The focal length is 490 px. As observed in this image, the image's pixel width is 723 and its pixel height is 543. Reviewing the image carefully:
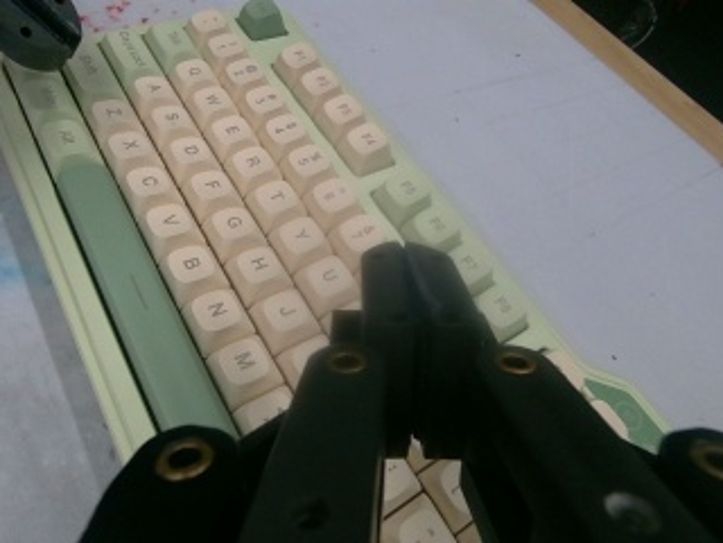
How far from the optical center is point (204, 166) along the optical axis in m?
0.18

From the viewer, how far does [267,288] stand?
0.16 meters

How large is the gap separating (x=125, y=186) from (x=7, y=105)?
0.211 feet

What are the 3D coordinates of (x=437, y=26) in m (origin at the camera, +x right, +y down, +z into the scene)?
(0.053, -0.172, 0.344)

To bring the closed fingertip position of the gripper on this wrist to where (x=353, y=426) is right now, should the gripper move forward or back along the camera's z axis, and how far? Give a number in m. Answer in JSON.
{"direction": "back", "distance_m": 0.051}

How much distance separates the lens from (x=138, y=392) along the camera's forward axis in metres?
0.14

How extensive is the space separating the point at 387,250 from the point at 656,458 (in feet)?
0.24

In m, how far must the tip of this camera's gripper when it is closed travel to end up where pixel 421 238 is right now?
0.07

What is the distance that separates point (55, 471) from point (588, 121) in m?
0.34

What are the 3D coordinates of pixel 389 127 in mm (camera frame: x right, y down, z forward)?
(16, -79, 269)

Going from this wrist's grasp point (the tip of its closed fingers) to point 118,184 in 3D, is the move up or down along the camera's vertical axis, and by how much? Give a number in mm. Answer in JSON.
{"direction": "up", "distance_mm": 38}

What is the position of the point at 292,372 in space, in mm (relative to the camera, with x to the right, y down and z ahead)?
(-21, 30, 147)

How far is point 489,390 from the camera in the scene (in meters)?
0.07

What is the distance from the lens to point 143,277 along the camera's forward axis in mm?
153

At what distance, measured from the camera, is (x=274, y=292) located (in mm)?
160

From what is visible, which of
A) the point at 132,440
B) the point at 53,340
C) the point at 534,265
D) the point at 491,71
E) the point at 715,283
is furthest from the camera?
the point at 491,71

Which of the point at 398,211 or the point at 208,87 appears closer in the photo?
the point at 398,211

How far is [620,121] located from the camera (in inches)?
13.02

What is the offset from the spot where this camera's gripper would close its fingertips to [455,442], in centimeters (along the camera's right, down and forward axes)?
(0.6, 2.2, -3.1)

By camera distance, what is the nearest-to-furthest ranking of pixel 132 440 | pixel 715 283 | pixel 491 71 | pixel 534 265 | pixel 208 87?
pixel 132 440 < pixel 208 87 < pixel 534 265 < pixel 715 283 < pixel 491 71

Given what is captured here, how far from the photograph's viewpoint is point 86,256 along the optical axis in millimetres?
163

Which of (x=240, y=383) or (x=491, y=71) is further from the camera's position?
(x=491, y=71)

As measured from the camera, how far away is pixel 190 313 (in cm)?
14.9

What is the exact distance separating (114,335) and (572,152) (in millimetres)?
267

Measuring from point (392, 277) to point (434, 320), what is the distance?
1.9 cm

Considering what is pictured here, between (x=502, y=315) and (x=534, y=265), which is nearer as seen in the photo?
(x=502, y=315)

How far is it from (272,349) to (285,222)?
4.7 cm
